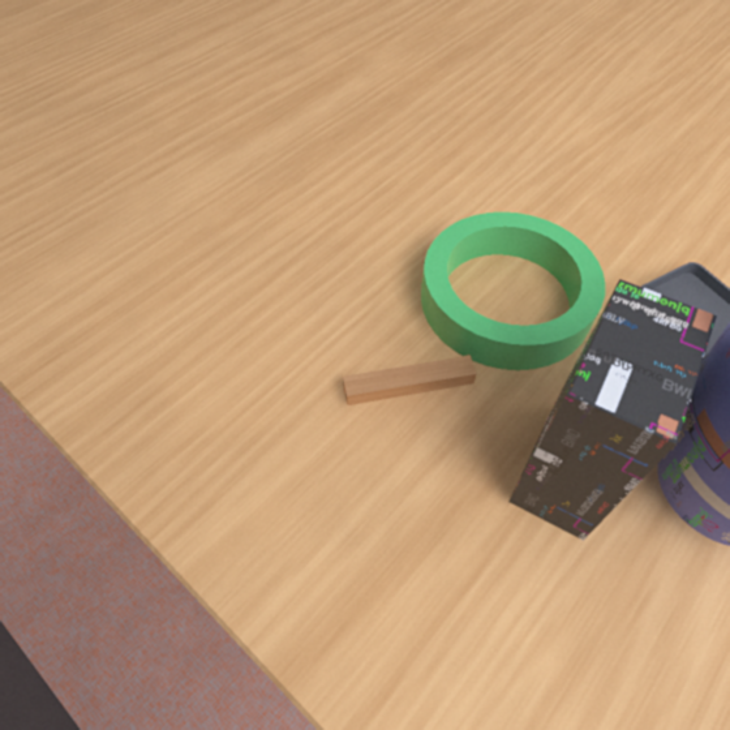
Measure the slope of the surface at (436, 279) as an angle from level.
0°

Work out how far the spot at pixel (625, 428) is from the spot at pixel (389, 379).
13.6 centimeters

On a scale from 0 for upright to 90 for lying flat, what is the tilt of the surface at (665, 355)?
90°

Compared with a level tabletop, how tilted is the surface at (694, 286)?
1°

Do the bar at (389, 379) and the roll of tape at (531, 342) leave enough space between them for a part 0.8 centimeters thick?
no

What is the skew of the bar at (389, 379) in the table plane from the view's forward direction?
78°

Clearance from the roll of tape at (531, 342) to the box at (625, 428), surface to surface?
2.4 centimeters

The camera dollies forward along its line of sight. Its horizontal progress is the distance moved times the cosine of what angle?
56°

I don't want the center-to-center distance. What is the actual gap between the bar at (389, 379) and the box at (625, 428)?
4.2 centimeters

